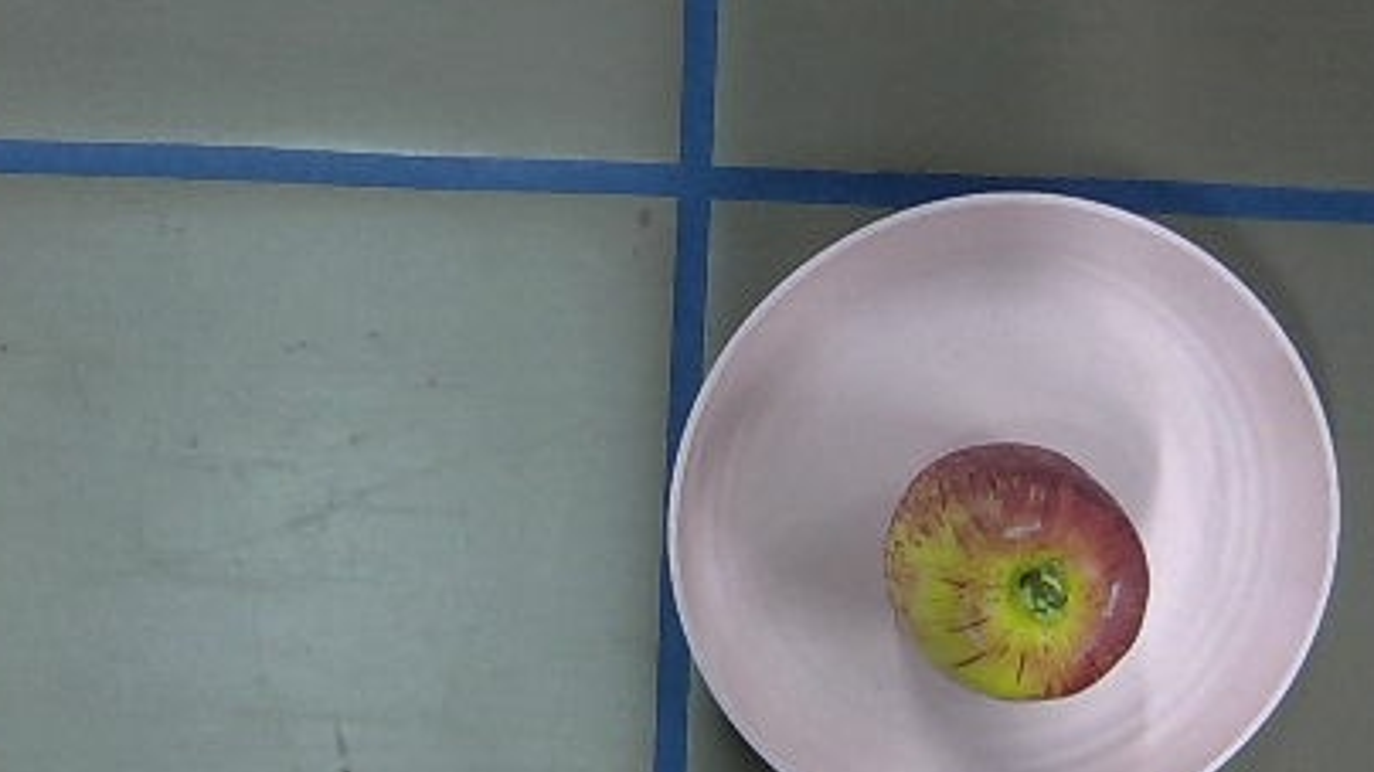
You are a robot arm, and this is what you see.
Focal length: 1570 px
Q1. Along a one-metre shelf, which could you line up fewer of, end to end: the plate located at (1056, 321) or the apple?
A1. the plate

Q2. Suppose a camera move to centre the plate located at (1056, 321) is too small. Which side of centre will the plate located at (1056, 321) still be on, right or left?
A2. right

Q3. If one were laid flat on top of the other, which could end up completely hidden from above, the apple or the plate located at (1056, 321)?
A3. the apple

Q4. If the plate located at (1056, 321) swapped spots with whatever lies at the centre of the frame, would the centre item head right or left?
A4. right

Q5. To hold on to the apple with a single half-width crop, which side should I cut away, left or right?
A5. left

